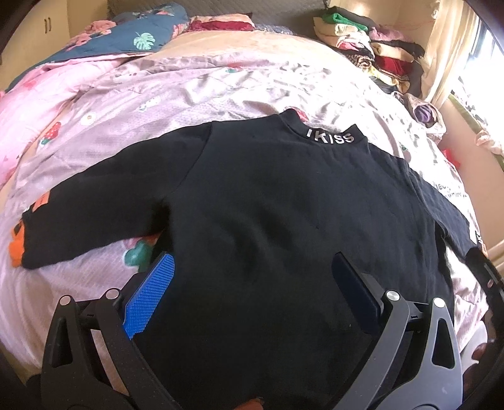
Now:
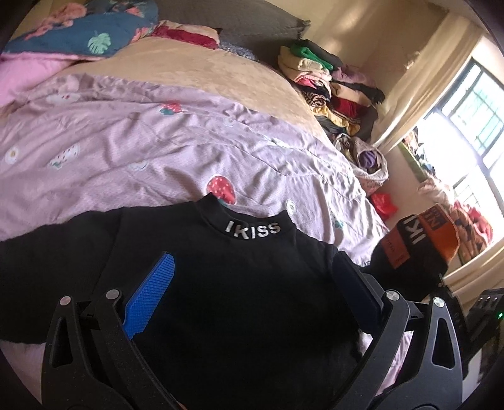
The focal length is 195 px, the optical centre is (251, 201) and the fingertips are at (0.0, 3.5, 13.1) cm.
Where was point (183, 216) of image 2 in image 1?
[268, 124]
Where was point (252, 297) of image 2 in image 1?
[341, 184]
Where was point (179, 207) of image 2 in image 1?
[264, 118]
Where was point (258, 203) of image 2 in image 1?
[329, 123]
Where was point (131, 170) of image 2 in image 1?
[213, 103]
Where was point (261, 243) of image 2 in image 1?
[340, 147]
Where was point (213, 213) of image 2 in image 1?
[294, 122]
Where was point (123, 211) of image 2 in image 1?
[213, 124]
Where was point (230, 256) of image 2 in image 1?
[314, 153]
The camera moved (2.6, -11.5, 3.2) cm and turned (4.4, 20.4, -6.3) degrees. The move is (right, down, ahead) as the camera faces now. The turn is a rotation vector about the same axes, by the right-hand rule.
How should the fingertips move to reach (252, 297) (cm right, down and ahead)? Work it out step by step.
In image 1: (341, 184)
Lens distortion: too large to triangulate
Depth by eye ≈ 22.2 cm
Right of the camera ≈ 0.2 cm
Down from the camera ≈ 12.0 cm
From the fingertips = (right, down, depth) − fingertips = (0.2, 12.0, 22.2) − (0.0, 3.5, 13.1) = (0.2, 8.5, 9.1) cm
Between the fingers? no
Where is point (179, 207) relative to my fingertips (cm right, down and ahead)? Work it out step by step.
In image 1: (264, 118)
Lens distortion: too large to triangulate
Depth by eye ≈ 24.4 cm
Right of the camera ≈ -9.5 cm
Down from the camera ≈ 0.9 cm
From the fingertips = (right, down, depth) − fingertips = (-9.5, 0.9, 24.4) − (0.0, 3.5, 13.1) = (-9.5, -2.6, 11.3) cm
Between the fingers? no
